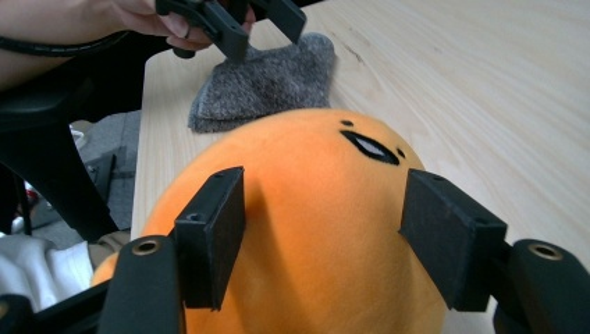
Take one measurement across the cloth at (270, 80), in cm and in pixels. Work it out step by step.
True size ≈ 15.0 cm
Edge pixels: (195, 99), (333, 66)
Size in pixels = √((333 - 195)² + (99 - 66)²) = 142 px
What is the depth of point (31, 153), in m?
0.358
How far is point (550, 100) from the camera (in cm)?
25.9
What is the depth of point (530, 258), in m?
0.061
